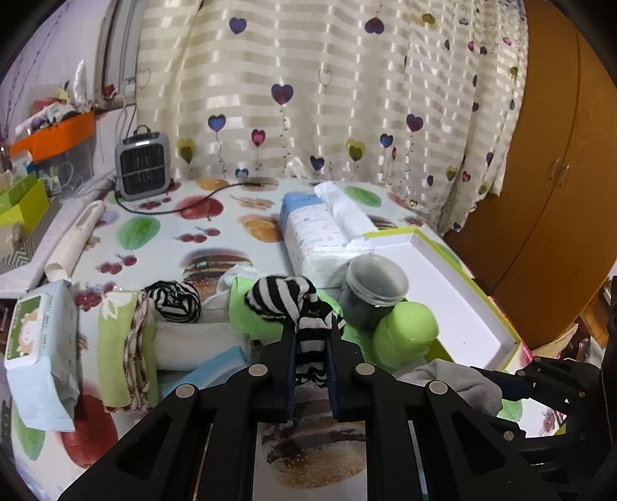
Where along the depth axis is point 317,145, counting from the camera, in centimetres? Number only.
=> 64
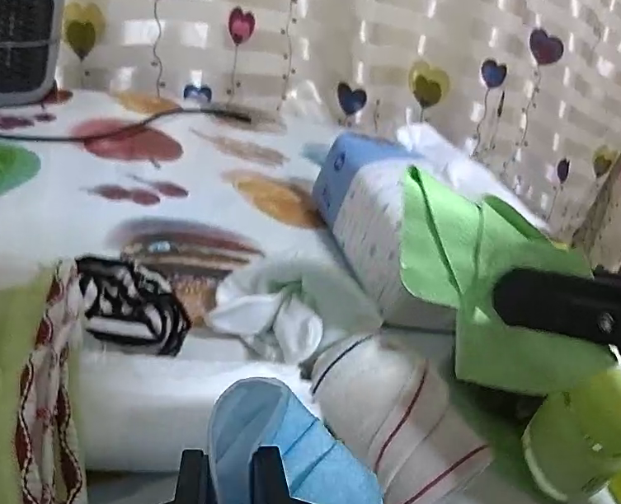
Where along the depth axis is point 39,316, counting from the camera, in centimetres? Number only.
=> 15
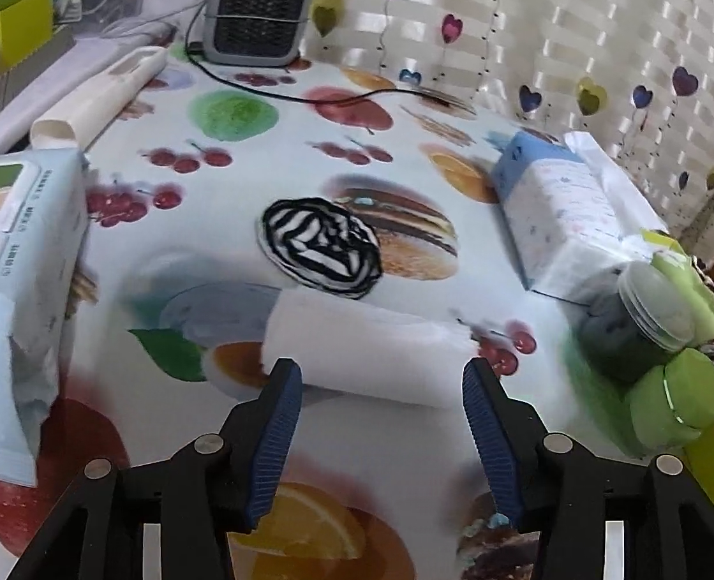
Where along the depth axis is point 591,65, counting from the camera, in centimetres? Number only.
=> 54
